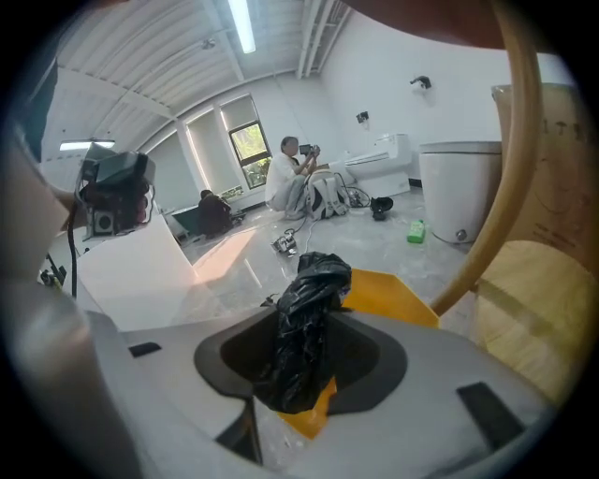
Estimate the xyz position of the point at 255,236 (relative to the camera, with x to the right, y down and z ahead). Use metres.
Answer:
(-0.447, -0.010, 1.405)

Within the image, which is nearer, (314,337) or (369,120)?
(314,337)

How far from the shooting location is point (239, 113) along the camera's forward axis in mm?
2320

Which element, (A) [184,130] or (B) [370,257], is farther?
(A) [184,130]

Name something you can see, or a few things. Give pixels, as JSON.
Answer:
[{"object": "table leg", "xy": [511, 178]}, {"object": "bin", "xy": [397, 294]}]

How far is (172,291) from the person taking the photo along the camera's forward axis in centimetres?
69.3

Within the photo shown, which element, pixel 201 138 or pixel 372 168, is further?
pixel 201 138

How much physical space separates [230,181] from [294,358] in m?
3.438

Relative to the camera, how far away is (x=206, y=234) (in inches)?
74.55

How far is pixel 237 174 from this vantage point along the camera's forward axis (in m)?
2.812

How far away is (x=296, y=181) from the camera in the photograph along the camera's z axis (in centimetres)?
132.9

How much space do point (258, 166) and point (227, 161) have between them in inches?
27.34

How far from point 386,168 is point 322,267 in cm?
148.6

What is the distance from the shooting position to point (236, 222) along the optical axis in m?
2.119

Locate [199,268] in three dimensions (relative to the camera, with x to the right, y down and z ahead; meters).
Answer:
(-0.926, 0.286, 1.139)

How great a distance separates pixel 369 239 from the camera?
77.8 centimetres

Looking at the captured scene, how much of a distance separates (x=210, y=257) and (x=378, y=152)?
6.483 feet

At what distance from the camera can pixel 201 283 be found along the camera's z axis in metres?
0.885
